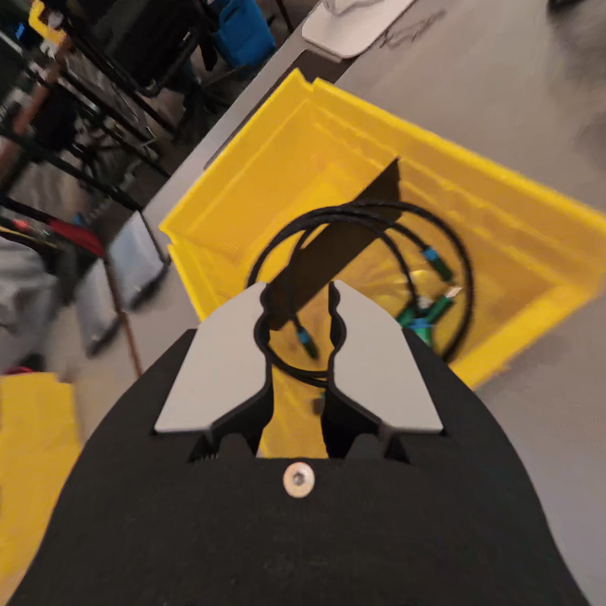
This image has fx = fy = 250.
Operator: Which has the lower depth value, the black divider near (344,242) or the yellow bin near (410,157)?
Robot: yellow bin
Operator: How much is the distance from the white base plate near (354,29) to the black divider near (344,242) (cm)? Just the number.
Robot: 36.1
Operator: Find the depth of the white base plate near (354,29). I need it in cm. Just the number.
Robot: 36.6
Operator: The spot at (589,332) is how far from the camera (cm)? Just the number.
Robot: 18.0
